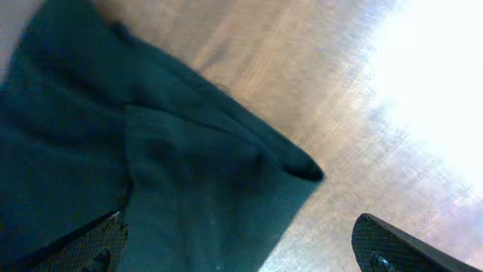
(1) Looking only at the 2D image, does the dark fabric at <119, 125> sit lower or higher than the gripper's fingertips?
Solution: higher
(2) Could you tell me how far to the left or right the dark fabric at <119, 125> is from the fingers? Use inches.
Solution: left 3.6
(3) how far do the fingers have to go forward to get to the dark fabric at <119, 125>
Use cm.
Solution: 9.9
